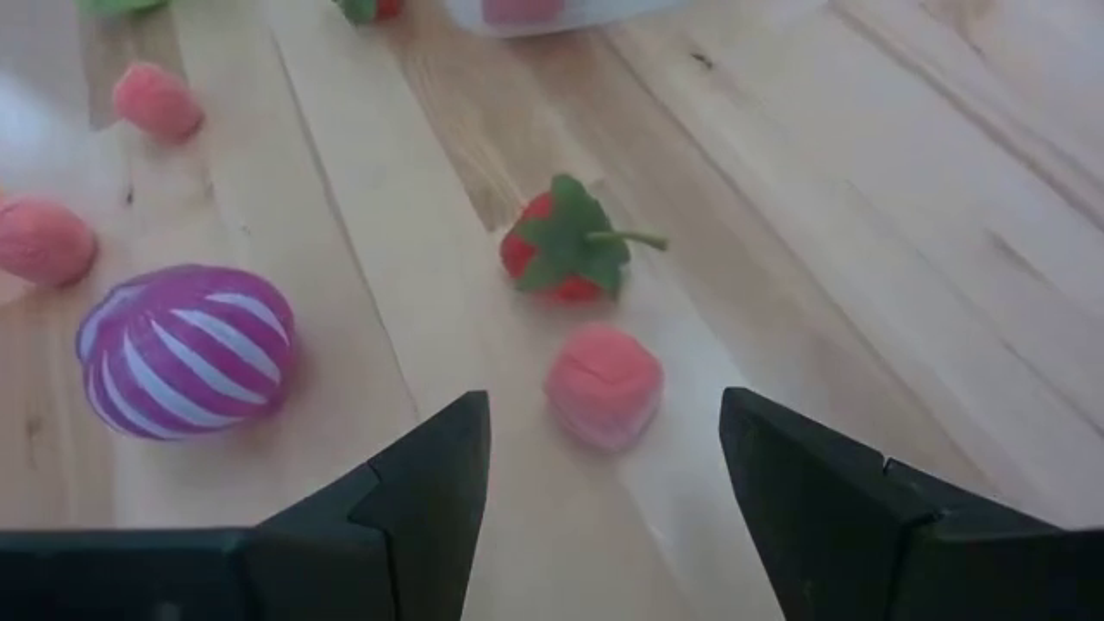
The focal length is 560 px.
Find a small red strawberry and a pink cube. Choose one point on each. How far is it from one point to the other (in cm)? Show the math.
Small red strawberry: at (561, 250), depth ≈ 15.1 cm
Pink cube: at (604, 385), depth ≈ 13.6 cm
Gap in the image plane ≈ 3.6 cm
Depth gap = 15.1 - 13.6 = 1.5 cm
Straight-line distance = √(gap in the image plane² + depth gap²) = √(3.6² + 1.5²) = 3.9 cm
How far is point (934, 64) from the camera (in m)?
0.194
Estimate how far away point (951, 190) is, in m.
0.172
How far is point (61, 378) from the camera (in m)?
0.191
